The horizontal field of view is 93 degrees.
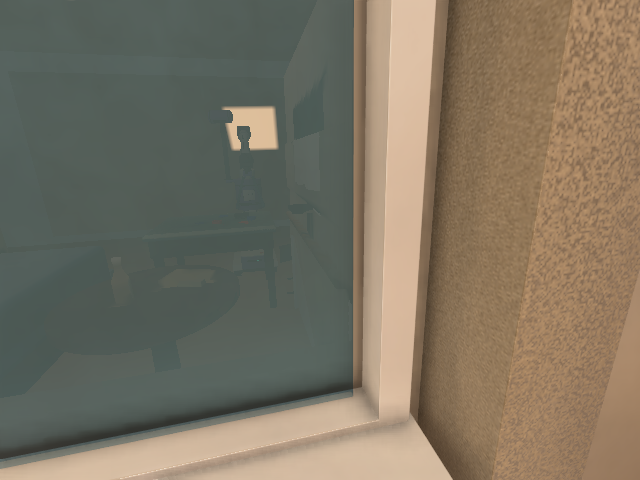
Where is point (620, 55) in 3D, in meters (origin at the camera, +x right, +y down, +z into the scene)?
(0.234, -0.143, 0.234)

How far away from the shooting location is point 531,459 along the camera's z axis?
344mm

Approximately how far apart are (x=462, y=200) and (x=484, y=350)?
16.8cm

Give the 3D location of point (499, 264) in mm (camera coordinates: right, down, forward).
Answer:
(179, 24, 300)

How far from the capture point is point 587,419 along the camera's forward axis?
349 mm

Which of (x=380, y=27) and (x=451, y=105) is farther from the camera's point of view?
(x=451, y=105)

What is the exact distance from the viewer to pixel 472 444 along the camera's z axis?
1.199 feet

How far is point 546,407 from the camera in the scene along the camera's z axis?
32.6 centimetres

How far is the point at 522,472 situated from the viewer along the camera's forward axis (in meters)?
0.347

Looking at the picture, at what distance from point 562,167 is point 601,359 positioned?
0.751 feet

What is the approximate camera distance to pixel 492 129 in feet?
0.965

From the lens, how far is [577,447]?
0.359 m

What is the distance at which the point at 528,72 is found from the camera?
25.2cm

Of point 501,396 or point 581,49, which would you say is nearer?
point 581,49

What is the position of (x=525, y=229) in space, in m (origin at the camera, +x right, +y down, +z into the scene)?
(0.183, -0.009, 0.268)

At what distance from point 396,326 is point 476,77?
11.02 inches

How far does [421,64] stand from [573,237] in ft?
0.688

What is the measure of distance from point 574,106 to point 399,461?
38.9 cm

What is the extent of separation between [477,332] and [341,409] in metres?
0.202

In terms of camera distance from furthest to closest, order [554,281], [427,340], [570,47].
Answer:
[427,340] > [554,281] > [570,47]

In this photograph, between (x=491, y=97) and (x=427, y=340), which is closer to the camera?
(x=491, y=97)

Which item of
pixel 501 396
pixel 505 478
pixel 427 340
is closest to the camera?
pixel 501 396

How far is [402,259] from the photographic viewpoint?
1.084 ft
